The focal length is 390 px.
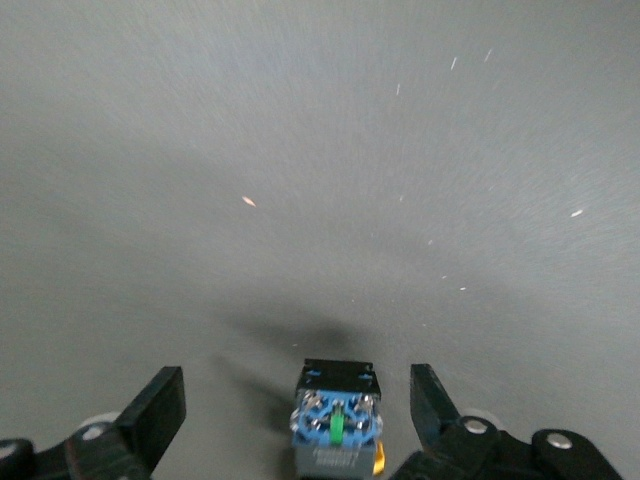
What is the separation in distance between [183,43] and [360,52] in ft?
0.251

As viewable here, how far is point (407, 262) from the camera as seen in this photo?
177mm

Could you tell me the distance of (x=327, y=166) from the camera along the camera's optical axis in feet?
0.565

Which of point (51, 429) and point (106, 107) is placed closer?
point (106, 107)

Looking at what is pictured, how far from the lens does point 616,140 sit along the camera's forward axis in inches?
6.60

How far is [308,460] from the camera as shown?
16.0cm

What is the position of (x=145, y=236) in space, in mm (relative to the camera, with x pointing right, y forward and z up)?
(-82, 179, 4)

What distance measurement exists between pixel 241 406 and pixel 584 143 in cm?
19.9

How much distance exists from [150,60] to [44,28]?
47 millimetres

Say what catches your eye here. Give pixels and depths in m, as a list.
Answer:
- blue-bodied switch (338, 415): 0.158 m

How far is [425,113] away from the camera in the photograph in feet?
0.551

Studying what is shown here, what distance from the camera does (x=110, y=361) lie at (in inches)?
7.41

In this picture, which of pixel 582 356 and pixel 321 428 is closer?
pixel 321 428

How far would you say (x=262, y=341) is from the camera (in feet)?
0.607

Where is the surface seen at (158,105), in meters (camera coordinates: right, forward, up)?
(-0.073, 0.170, 0.061)

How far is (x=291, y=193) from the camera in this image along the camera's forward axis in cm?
17.4

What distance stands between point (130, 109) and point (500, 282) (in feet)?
0.605
